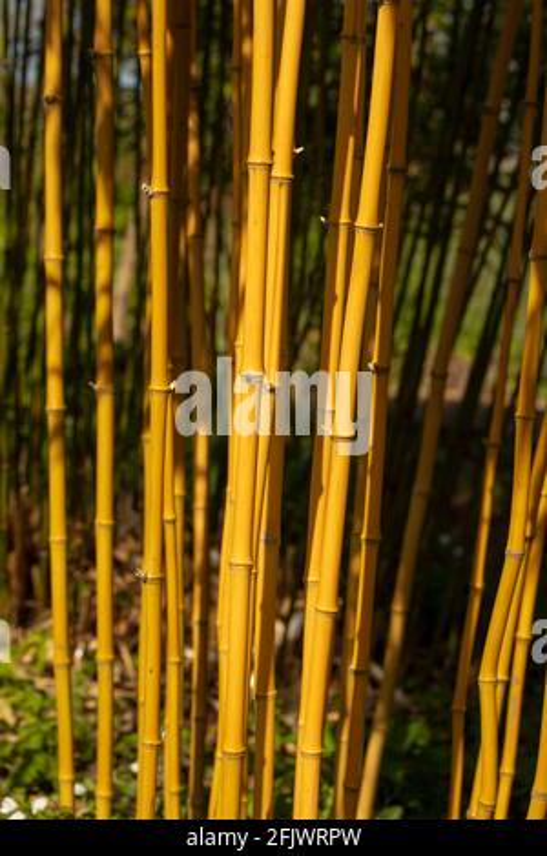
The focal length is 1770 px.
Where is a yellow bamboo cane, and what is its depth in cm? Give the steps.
Position in the image: (172, 638)
Endpoints: (172, 405), (172, 816)
Apparent span = 816 - 405 = 411 px
True span: about 48.0 cm
Depth = focal length * true span / apparent span = 1770 * 48.0 / 411 = 206.7 cm
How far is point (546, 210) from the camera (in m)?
1.782
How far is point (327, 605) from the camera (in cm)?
174.6
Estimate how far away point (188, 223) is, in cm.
200.1
